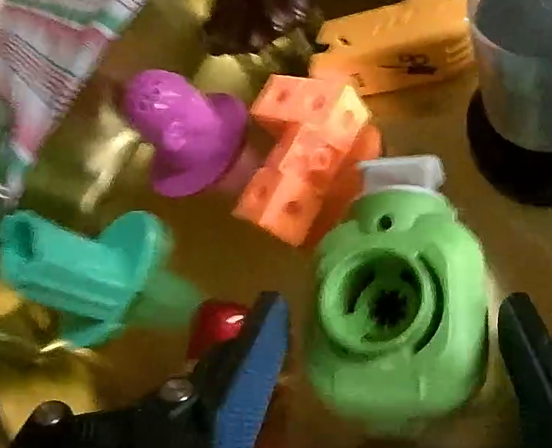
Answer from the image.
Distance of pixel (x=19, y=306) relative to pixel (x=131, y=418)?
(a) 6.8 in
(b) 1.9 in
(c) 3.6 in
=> a
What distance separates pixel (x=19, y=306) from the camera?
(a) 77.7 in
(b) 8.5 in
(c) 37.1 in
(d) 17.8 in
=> b
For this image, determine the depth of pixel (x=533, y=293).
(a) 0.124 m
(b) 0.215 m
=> a
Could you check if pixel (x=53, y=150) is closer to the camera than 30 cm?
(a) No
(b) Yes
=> b
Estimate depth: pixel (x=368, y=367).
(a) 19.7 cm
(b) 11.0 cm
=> b
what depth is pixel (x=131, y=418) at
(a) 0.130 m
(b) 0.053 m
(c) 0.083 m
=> c
